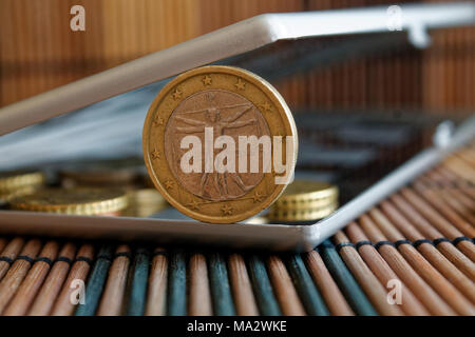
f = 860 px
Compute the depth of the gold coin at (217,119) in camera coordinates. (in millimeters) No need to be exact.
131
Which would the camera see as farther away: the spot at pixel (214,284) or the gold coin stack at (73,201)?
gold coin stack at (73,201)
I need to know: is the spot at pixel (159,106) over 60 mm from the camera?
Yes.
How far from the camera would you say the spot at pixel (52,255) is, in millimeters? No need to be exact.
136
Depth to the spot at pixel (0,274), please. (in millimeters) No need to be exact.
128
